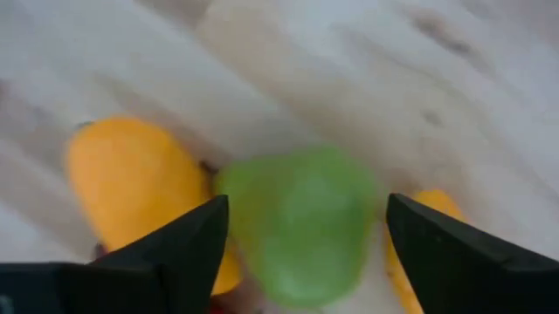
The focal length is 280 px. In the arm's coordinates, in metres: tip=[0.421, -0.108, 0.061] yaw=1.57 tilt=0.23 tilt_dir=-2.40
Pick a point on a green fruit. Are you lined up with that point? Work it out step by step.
Green fruit: at (297, 228)
Where the gripper would land: (310, 191)
Error right in the image: about -0.005 m
Error up in the image: about -0.015 m
Image right, in the arm's axes = (cos(yaw), sin(yaw)) = (cos(1.57), sin(1.57)) = (0.001, 1.000)
Image up, in the arm's axes = (-sin(yaw), cos(yaw)) = (-1.000, 0.001)
Move = error right * image right + error up * image up = -0.005 * (0.001, 1.000) + (-0.015) * (-1.000, 0.001) = (0.015, -0.005) m
New position = tip + move = (0.421, -0.108) + (0.015, -0.005) = (0.436, -0.113) m
Distance to move = sqrt(0.015^2 + (-0.005)^2) = 0.016 m
Lined up (within 0.02 m)? 0.016 < 0.02, so yes
